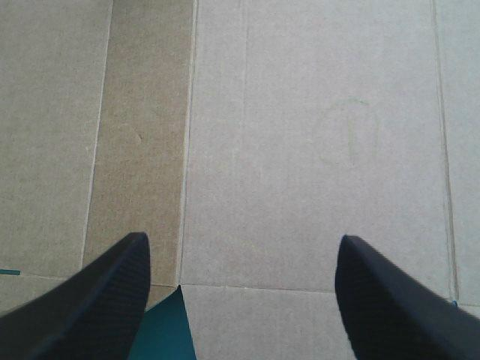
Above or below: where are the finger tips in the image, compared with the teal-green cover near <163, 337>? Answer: above
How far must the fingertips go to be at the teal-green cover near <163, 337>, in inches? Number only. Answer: 7.8
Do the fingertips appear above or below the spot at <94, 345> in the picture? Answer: above
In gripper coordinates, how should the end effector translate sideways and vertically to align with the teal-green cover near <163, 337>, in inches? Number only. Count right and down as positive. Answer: [-2.3, 5.9]
